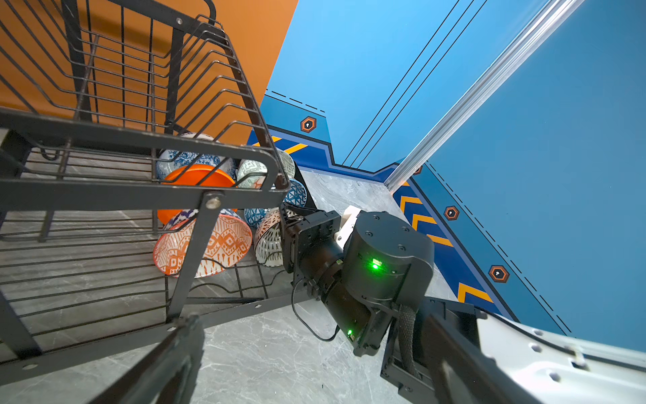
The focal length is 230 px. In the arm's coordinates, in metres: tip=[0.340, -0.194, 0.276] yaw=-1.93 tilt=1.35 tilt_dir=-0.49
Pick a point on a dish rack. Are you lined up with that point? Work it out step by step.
Dish rack: pixel (244, 309)
Where the gripper would land, going straight down: below the image
Gap right in the image ≈ 0.016 m
Gap up in the image ≈ 0.090 m
Image right, in the arm's axes = (cos(yaw), sin(yaw)) = (cos(-1.93), sin(-1.93)) = (-0.352, -0.936)
Image up, in the arm's axes = (-sin(yaw), cos(yaw)) = (0.936, -0.352)
Move = gap right × image right + gap up × image up = 0.016 × (-0.352, -0.936) + 0.090 × (0.936, -0.352) = (0.079, -0.047) m
Target = tip + move = (0.340, -0.194) + (0.079, -0.047) = (0.419, -0.241) m
Length of the move = √(0.079² + (-0.047)²) = 0.092 m
Lined up (within 0.02 m)? 0.092 ≥ 0.02, so no
